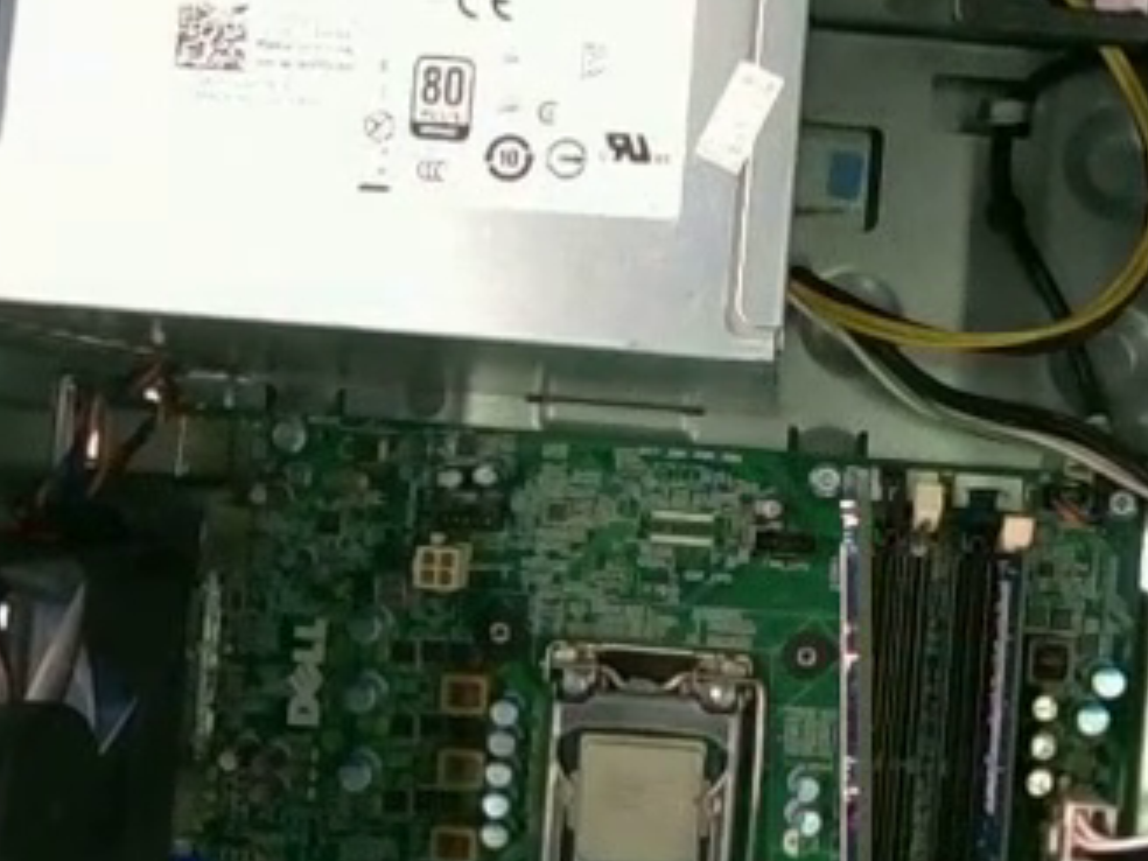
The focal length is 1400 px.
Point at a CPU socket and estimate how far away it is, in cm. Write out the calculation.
Location: (649, 722)
Edge pixels: (550, 783), (732, 788)
Size in the image = √((732 − 550)² + (788 − 783)²) = 182 px
Physical size ≈ 4.3 cm
Distance = focal length × physical size ÷ size in the image = 1400 × 4.3 ÷ 182 = 33.1 cm
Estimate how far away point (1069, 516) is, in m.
0.339
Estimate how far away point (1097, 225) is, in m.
0.351
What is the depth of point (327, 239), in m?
0.199
